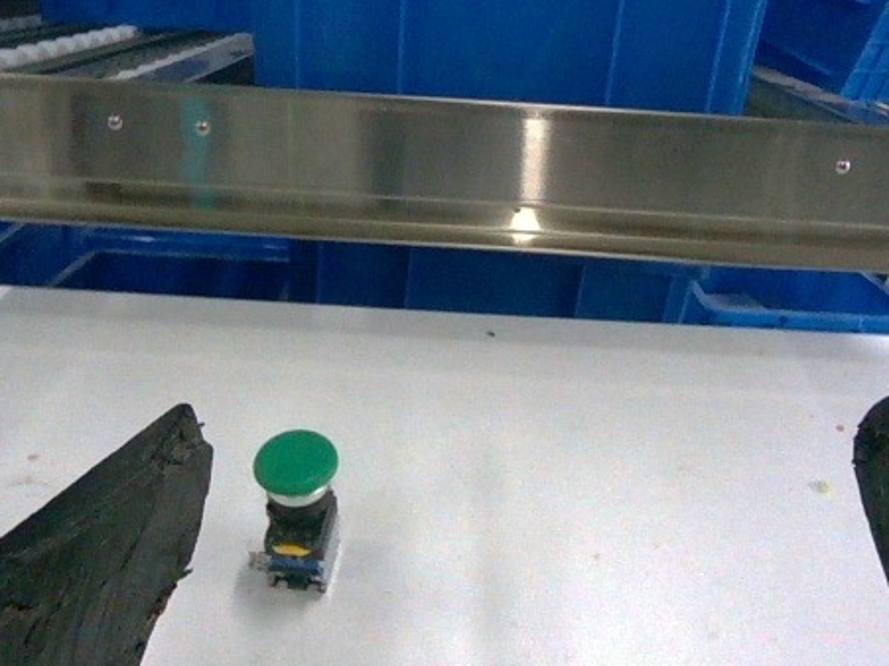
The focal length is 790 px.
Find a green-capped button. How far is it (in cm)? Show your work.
Pixel: (296, 464)
Opposite edges: (255, 463), (338, 463)
Size in pixels = 338 − 255 = 83 px
True size ≈ 3.7 cm
Distance from the camera = focal length × true size / size in pixels = 790 × 3.7 / 83 = 35.2 cm
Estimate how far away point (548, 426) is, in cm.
50.0
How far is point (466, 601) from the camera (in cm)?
38.6
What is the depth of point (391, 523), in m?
0.423
